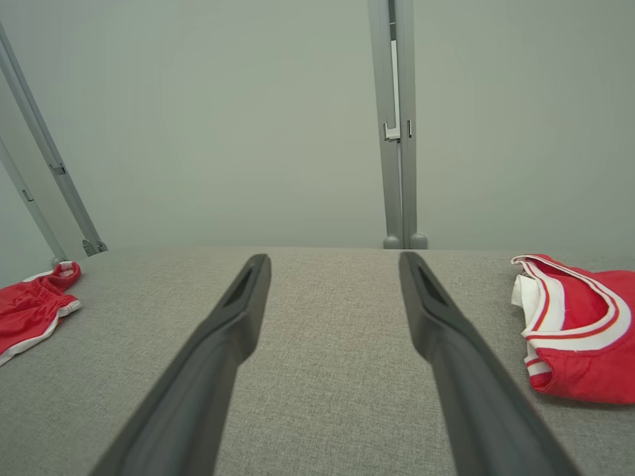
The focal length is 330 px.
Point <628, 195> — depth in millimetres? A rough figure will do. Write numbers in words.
Five hundred sixty-four millimetres
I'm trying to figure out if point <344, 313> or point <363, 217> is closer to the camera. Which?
Point <344, 313>
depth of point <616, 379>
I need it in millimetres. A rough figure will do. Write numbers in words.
Two hundred four millimetres
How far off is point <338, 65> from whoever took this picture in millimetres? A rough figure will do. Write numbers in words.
Five hundred ninety-three millimetres
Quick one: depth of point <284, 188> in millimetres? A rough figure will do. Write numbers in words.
Seven hundred thirty millimetres
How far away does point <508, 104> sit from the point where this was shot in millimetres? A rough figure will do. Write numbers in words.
Five hundred fifty millimetres
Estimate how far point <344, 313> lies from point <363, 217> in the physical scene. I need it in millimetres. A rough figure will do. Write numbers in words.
Four hundred seventeen millimetres
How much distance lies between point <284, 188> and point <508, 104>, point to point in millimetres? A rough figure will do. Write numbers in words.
Four hundred sixty-one millimetres
